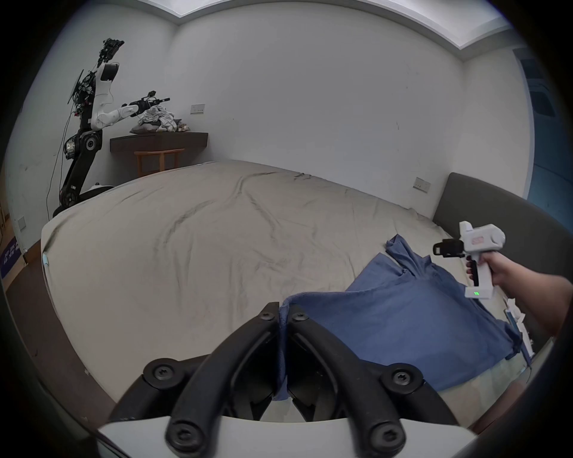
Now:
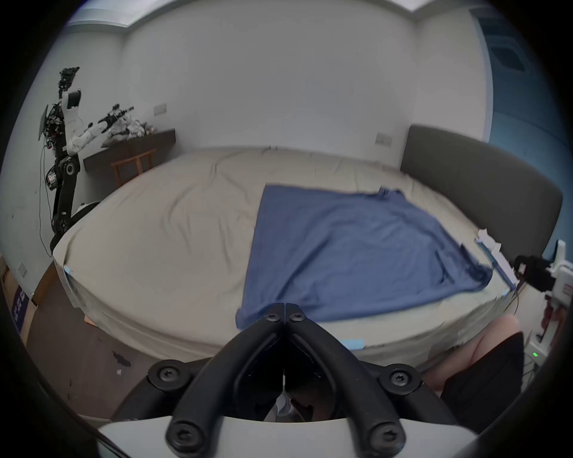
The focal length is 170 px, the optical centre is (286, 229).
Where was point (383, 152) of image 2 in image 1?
[419, 199]
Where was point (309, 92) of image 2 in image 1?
[353, 122]
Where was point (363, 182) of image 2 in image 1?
[402, 234]
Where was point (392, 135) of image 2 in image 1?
[431, 181]
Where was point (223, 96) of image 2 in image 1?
[264, 110]
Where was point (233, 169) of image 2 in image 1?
[260, 191]
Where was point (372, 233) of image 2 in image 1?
[420, 310]
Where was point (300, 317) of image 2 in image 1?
on the gripper
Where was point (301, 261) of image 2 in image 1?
hidden
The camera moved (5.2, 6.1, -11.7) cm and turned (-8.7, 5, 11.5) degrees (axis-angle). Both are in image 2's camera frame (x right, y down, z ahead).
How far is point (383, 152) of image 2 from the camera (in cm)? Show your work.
In image 1: (419, 199)
Lens distortion: too large to triangulate
Depth by eye ≈ 135.7 cm
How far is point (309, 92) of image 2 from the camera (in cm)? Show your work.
In image 1: (353, 122)
Lens distortion: too large to triangulate
Depth by eye ≈ 109.7 cm
